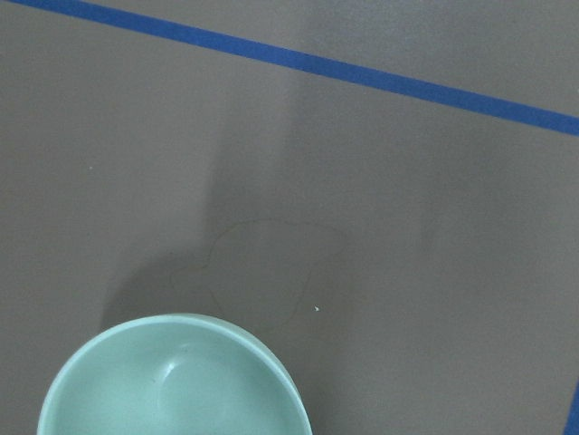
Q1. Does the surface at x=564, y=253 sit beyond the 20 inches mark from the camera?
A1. No.

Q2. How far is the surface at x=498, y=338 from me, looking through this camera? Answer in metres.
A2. I'd estimate 0.241 metres.

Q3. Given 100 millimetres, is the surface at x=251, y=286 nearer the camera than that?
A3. No.

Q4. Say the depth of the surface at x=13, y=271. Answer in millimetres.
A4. Approximately 260 millimetres.

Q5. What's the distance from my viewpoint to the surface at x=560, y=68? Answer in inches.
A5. It's roughly 9.3 inches from the lens.

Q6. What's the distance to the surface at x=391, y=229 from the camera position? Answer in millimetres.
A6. Somewhere near 244 millimetres.

